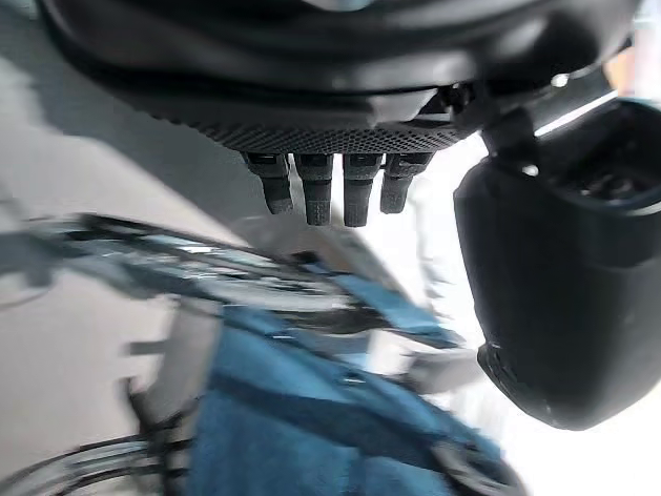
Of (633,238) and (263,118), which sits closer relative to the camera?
(633,238)

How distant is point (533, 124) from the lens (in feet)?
0.173

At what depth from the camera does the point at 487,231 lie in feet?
0.212

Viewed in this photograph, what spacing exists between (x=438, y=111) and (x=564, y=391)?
65mm

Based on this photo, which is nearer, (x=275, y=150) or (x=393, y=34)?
(x=393, y=34)

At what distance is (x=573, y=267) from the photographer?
52 mm

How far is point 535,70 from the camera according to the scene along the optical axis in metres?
0.049

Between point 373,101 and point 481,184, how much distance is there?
26mm

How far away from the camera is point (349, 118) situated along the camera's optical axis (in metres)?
0.064

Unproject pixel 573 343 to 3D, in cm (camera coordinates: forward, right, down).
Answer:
(5.8, 4.7, 1.8)

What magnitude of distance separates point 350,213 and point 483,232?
4.79 inches

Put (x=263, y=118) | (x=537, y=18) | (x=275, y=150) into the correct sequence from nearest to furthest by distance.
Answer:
(x=537, y=18)
(x=263, y=118)
(x=275, y=150)

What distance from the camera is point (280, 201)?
6.87 inches

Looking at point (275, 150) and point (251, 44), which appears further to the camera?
point (275, 150)

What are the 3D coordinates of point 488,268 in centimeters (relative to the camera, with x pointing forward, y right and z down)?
(6.8, 3.5, 0.5)

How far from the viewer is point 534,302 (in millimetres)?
62

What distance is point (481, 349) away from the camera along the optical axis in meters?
0.087

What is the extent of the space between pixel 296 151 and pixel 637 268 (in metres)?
0.079

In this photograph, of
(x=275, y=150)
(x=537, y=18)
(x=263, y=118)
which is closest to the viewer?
(x=537, y=18)

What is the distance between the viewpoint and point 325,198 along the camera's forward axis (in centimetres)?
16.8

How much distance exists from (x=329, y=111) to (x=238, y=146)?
0.035 metres

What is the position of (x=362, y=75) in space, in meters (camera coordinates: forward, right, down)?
(0.054, 0.005, -0.029)

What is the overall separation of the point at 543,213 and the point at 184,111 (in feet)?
0.224
